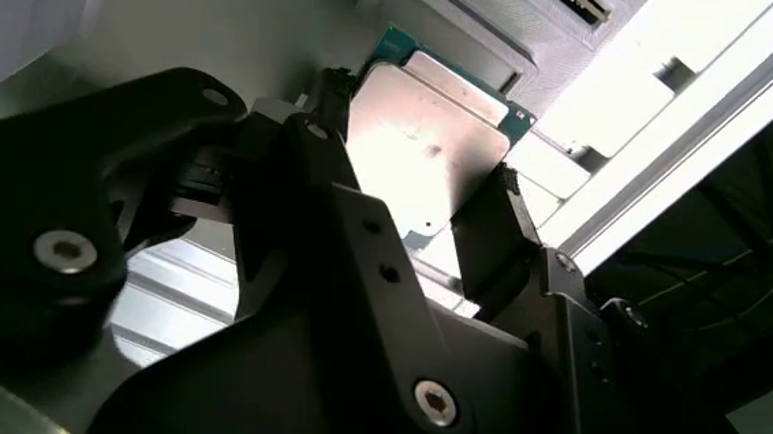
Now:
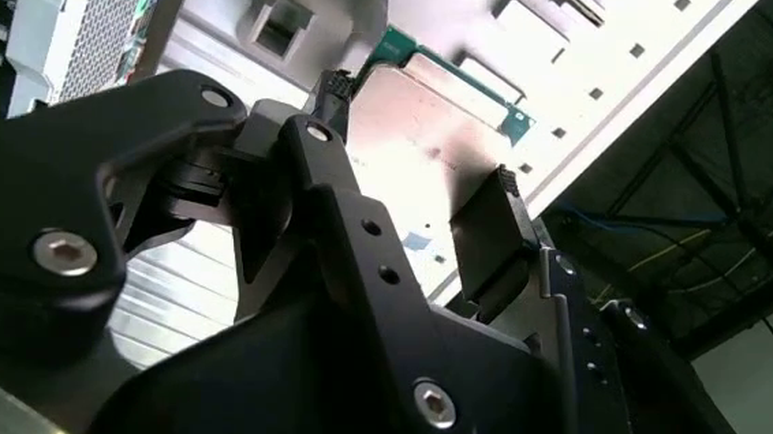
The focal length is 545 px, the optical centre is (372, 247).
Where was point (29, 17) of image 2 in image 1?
out of view
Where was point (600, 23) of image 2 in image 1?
[600, 19]
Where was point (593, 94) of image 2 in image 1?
[585, 162]
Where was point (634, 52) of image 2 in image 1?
[672, 81]
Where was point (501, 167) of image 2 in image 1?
moved
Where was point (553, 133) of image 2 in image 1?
hidden
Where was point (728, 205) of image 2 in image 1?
[758, 247]
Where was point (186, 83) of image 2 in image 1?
on the gripper
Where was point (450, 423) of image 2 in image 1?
on the gripper
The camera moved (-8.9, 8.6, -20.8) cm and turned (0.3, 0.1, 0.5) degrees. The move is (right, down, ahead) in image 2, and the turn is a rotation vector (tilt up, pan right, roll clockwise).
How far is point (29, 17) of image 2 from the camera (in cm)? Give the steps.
Match in image 1: out of view, so can't triangulate
Estimated depth ≈ 22.2 cm
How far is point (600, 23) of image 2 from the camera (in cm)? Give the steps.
Match in image 1: (600, 19)
Lens distortion: small
Without the rotation = (600, 19) rotated by (-0.3, -0.1, -0.5) degrees = (596, 21)
Disparity in x = 596 − 600 = -4 px, too small to triangulate
Estimated depth ≈ 35.3 cm
